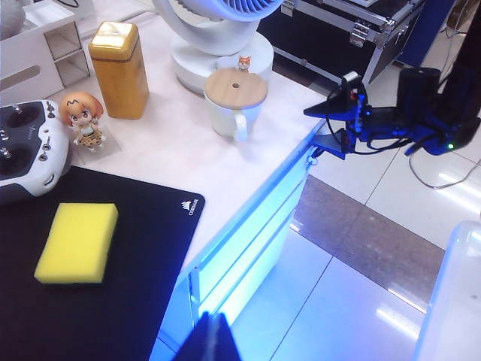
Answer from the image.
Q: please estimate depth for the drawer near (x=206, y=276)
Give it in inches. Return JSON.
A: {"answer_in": 21}
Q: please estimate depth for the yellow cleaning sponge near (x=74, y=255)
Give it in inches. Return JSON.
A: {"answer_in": 16}
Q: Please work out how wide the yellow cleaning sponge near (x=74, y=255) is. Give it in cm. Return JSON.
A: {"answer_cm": 7}
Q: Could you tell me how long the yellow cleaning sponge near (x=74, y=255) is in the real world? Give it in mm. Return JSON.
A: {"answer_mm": 101}
